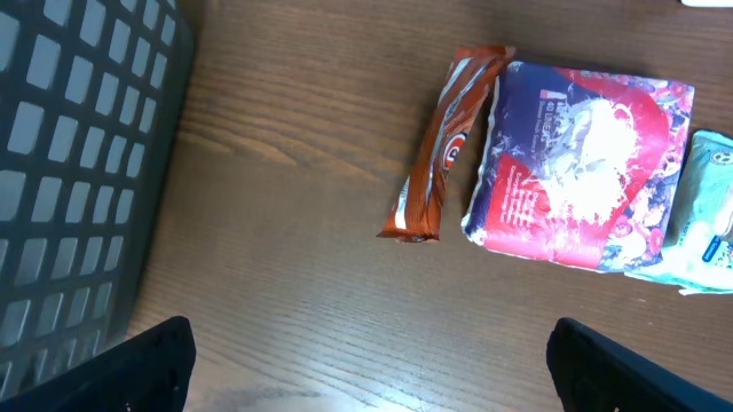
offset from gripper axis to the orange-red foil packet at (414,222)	1.3 inches right and 2.2 inches down
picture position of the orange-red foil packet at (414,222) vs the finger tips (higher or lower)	higher
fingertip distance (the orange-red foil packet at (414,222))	7.0 inches
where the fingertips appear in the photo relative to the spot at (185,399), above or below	above
